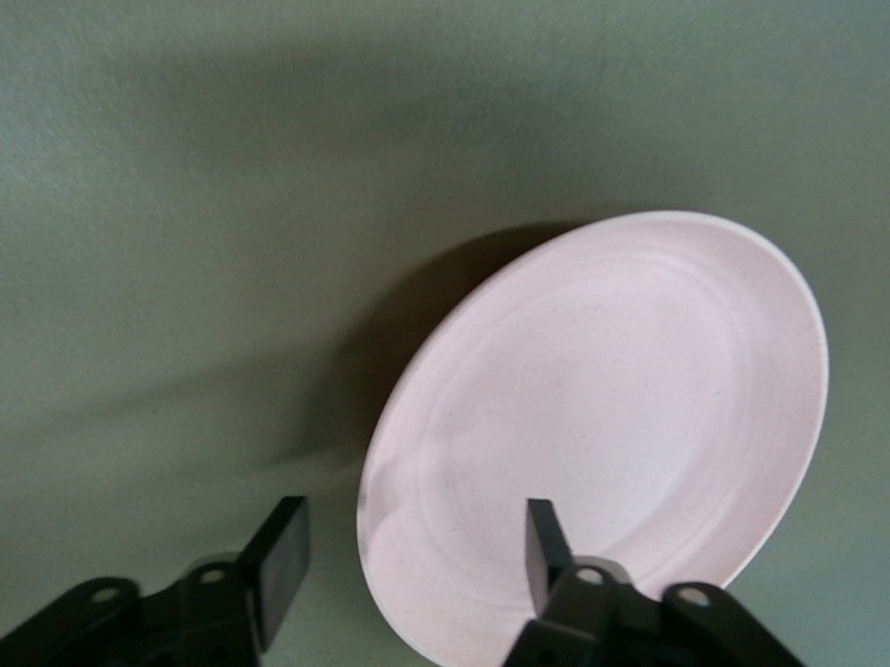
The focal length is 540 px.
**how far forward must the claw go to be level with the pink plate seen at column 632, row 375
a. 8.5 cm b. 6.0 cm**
b

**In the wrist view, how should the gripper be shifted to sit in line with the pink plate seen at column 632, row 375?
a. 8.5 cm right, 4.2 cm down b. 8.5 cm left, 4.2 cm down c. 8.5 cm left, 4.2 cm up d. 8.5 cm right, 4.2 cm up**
d

